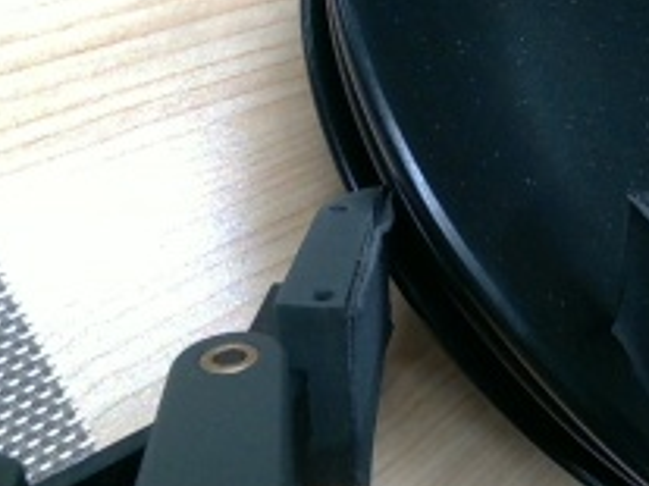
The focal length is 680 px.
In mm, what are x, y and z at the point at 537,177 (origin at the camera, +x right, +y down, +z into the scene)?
(40, -12, 122)

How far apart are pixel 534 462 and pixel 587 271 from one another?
0.139 ft

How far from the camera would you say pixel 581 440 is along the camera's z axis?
0.294 ft

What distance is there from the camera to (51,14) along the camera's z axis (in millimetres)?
146

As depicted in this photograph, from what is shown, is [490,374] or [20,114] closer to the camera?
[490,374]

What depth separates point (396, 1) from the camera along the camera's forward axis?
114mm

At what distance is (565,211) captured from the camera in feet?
0.400

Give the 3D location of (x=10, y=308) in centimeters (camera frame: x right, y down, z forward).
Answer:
(-5.0, 1.0, 12.2)

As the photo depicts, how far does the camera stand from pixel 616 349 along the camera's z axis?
3.93 inches

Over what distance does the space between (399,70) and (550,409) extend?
55mm

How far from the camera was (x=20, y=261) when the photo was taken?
0.412 ft

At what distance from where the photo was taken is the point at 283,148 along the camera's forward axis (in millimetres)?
146

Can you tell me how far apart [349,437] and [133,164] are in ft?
0.269

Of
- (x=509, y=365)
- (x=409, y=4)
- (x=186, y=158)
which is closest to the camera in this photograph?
(x=509, y=365)

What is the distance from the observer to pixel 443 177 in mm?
99

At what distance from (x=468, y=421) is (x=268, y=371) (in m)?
0.075

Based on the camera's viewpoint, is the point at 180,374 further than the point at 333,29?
No

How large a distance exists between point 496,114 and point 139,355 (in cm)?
7.6

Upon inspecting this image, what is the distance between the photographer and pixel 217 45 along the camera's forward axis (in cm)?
15.3

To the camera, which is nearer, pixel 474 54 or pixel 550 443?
pixel 550 443

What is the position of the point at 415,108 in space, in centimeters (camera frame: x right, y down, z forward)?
(1.4, -2.1, 10.4)

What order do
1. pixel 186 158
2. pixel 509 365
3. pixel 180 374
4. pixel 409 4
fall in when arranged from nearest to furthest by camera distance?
pixel 180 374, pixel 509 365, pixel 409 4, pixel 186 158

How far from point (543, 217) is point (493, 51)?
39 mm
